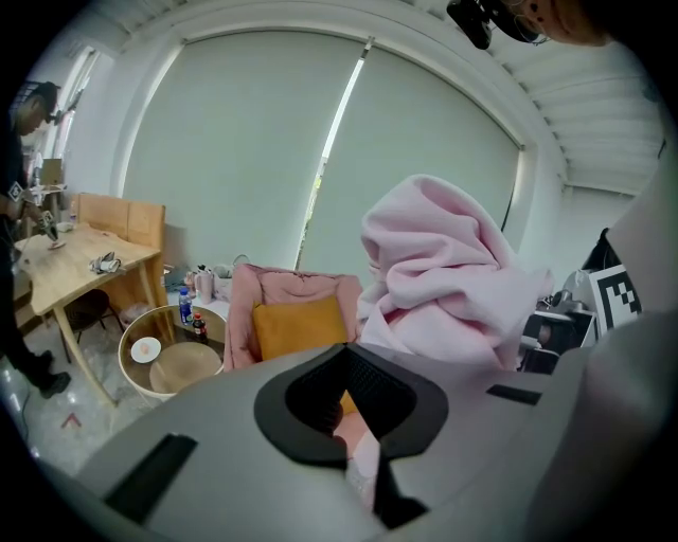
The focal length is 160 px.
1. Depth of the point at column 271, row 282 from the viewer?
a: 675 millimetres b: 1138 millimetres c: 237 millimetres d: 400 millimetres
a: 675 millimetres
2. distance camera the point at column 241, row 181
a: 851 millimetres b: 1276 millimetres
a: 851 millimetres
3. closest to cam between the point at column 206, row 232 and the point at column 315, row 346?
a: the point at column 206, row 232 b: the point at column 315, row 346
b: the point at column 315, row 346
